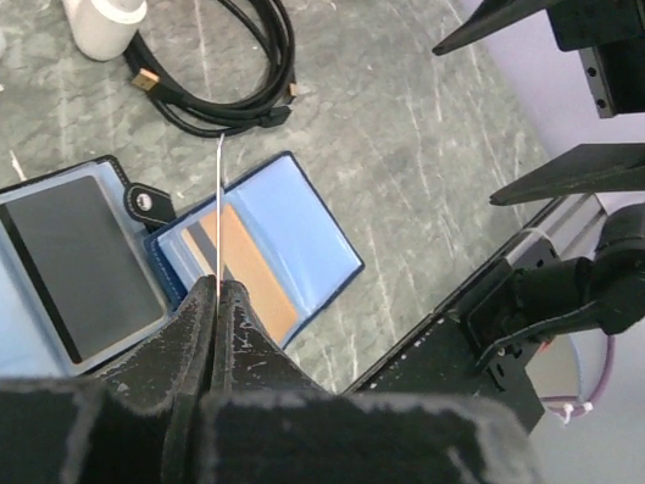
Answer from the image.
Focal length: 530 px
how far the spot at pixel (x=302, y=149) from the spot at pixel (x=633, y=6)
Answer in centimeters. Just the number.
21.4
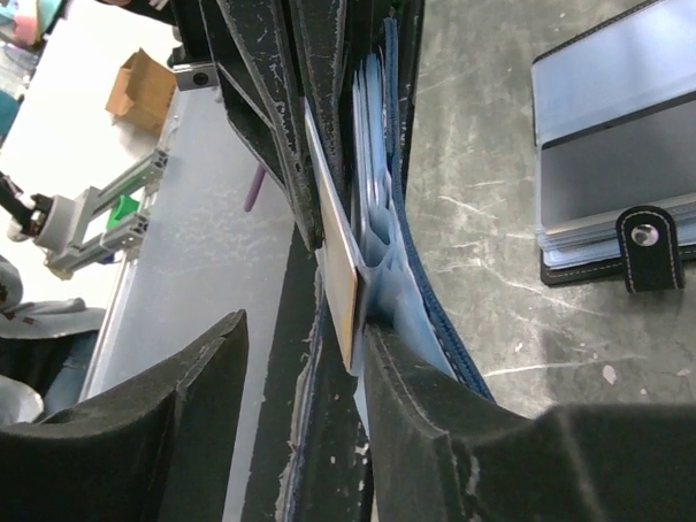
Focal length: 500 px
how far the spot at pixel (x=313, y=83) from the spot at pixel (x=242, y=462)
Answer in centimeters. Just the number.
33.2
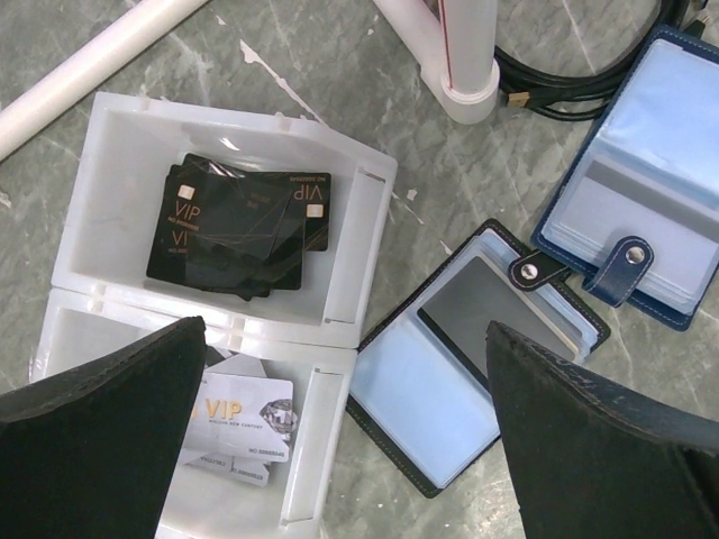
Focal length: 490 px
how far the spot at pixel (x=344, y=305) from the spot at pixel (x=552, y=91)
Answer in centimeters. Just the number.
18.5
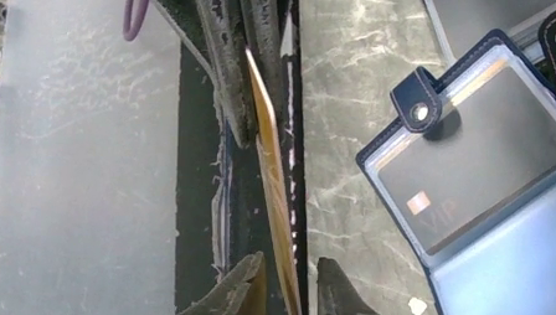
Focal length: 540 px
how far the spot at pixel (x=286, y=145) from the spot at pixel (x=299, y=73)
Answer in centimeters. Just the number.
5.2
